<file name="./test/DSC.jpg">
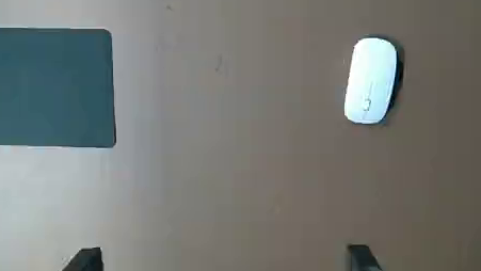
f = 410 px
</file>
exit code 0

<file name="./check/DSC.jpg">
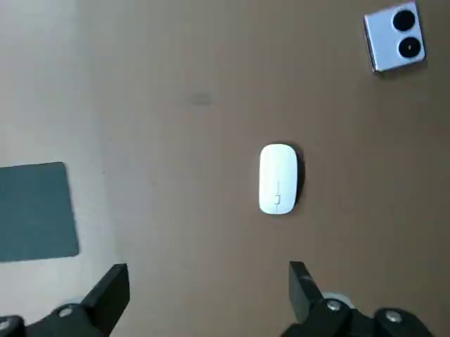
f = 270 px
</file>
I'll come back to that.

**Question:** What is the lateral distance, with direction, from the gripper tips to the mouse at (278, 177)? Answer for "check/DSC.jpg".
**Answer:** 3.5 inches to the right

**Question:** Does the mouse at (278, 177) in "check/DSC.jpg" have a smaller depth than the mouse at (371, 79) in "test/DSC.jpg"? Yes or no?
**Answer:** yes

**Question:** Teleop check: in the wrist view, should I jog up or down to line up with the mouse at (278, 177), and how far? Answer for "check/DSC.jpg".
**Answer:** 0.5 inches up

